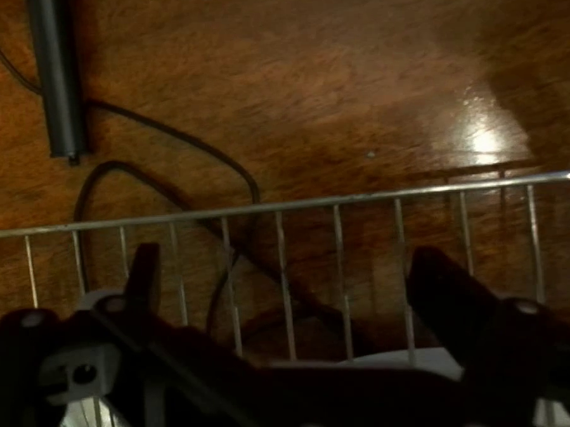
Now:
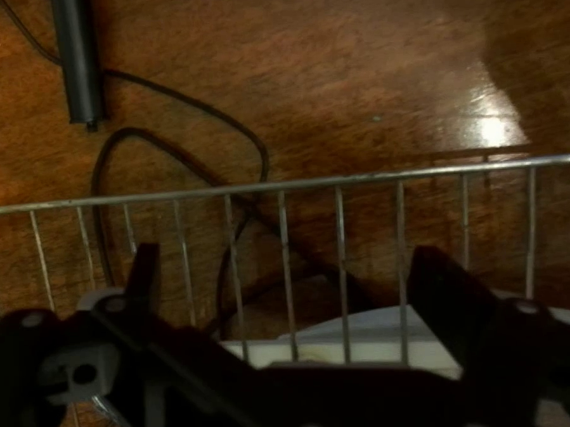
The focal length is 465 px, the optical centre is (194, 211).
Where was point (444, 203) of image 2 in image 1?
[443, 243]
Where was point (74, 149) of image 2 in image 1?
[56, 182]
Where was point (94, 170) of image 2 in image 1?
[77, 204]
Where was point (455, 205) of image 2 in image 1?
[455, 245]
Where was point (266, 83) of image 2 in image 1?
[256, 116]
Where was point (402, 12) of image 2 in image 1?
[396, 46]
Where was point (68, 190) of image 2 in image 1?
[49, 224]
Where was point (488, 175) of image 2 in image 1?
[488, 214]
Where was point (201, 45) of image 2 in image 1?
[189, 77]
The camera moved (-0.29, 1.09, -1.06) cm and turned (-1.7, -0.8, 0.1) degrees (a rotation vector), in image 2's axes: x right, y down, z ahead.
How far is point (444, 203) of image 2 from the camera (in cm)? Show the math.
Same point in image 1: (443, 243)
Lens distortion: small
Without the rotation = (443, 243) rotated by (1.7, 0.8, -0.1) degrees = (451, 229)
Disparity in y = 229 - 203 = 26 px
Pixels from centre = 229 - 211 = 18 px
Depth = (focal length · move down - pixels from centre · move ahead) / disparity = (465 · 1.09 - 18 · (-1.06)) / 26 = (506.85 - (-19.08)) / 26 = 525.93 / 26 = 20.2 cm
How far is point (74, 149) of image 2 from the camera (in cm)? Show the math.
Same point in image 1: (56, 182)
Lens distortion: small
Without the rotation = (56, 182) rotated by (1.7, 0.8, -0.1) degrees = (63, 168)
Disparity in y = 168 - 149 = 19 px
Pixels from centre = 168 - 211 = -43 px
Depth = (focal length · move down - pixels from centre · move ahead) / disparity = (465 · 1.09 - (-43) · (-1.06)) / 19 = (506.85 - 45.58) / 19 = 461.27 / 19 = 24.3 cm
